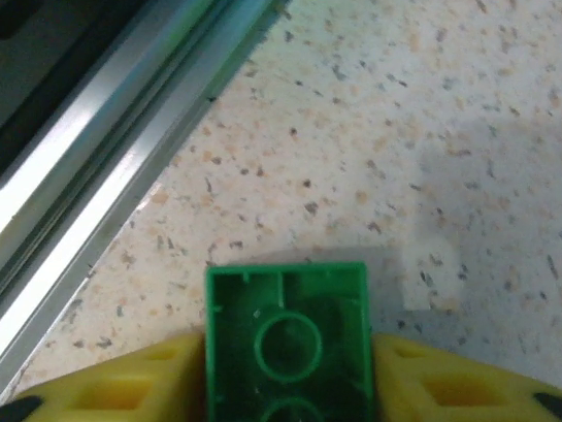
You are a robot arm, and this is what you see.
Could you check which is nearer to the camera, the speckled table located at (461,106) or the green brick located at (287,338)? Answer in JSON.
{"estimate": "green brick"}
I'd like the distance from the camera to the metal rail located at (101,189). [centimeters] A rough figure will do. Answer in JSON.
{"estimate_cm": 10}
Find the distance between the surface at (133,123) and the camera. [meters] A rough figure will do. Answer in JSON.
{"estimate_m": 0.10}
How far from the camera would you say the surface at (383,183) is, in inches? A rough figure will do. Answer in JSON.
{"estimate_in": 4}
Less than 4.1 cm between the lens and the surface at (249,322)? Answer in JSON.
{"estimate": false}
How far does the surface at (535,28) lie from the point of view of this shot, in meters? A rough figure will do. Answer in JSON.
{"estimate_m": 0.12}
